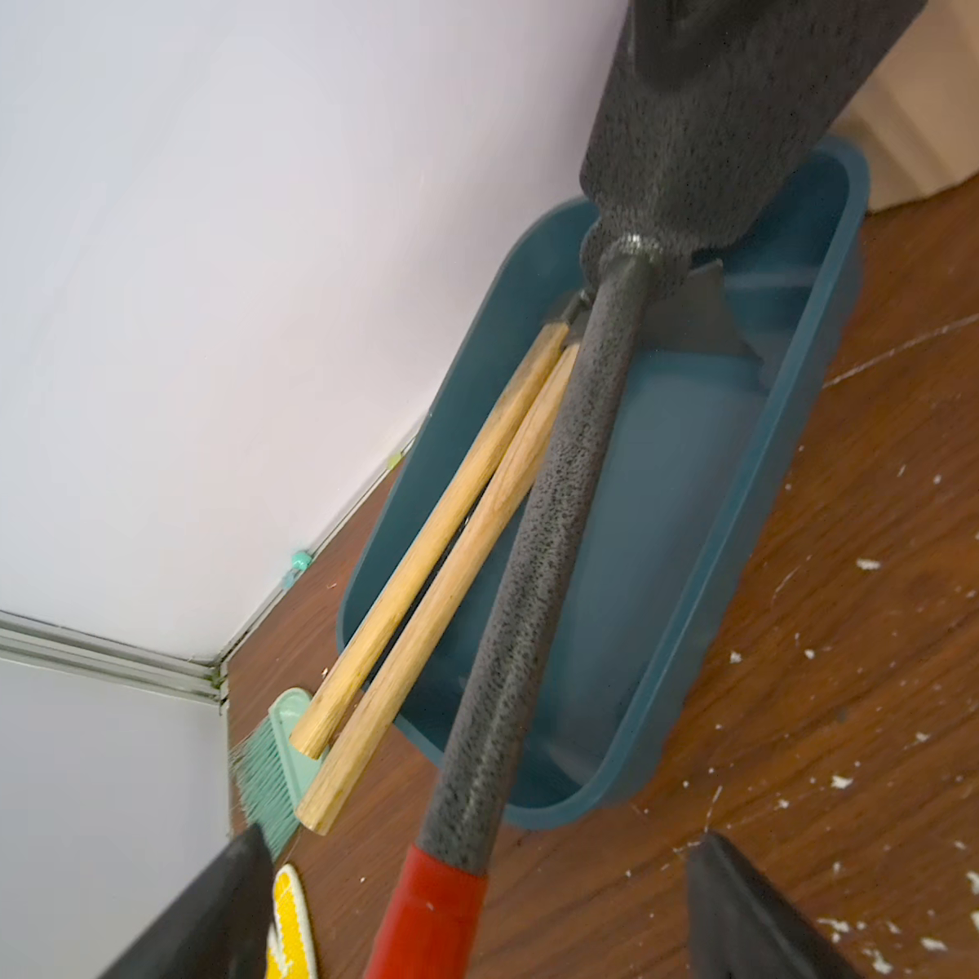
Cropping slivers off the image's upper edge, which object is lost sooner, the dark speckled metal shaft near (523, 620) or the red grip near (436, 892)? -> The dark speckled metal shaft
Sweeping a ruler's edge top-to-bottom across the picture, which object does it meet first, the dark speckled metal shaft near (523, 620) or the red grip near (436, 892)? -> The dark speckled metal shaft
